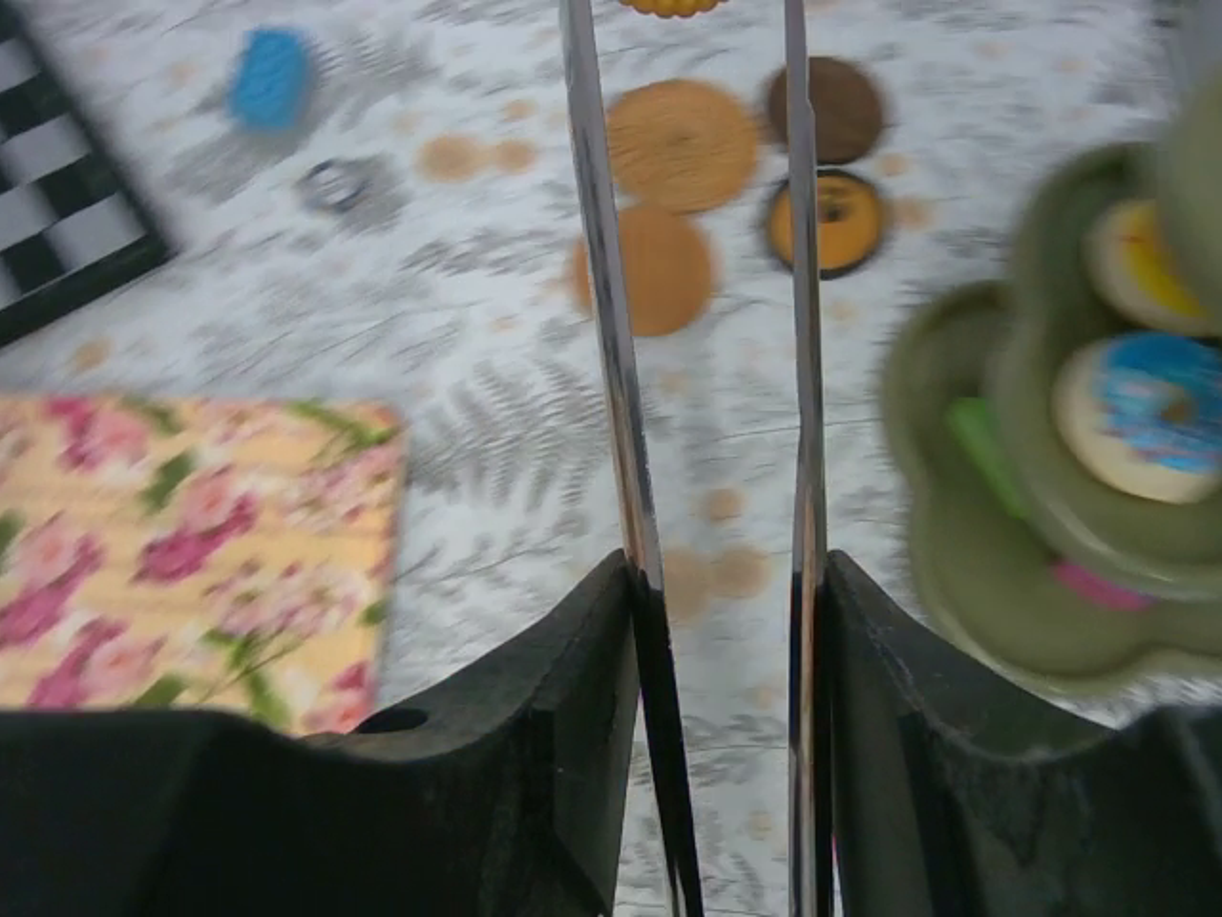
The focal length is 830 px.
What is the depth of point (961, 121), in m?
0.568
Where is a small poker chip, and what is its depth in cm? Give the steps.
Position in the image: (335, 182)
Opposite edges: (298, 186), (365, 186)
Size in the image = 365 − 298 = 67 px
Actual size ≈ 4.2 cm
Depth = focal length × actual size ÷ size in the image = 830 × 4.2 ÷ 67 = 52.0 cm
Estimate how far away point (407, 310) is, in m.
0.493
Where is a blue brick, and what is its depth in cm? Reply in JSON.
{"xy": [272, 81], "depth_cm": 49.6}
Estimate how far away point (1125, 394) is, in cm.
31.4
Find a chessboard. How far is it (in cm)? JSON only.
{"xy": [37, 228], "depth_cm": 47.3}
